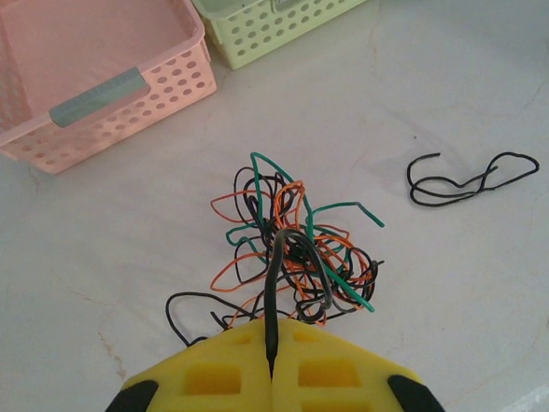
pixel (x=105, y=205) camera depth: 348 mm
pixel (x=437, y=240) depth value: 305 mm
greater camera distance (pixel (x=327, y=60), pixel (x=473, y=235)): pixel (x=327, y=60)
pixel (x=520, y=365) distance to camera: 268 mm
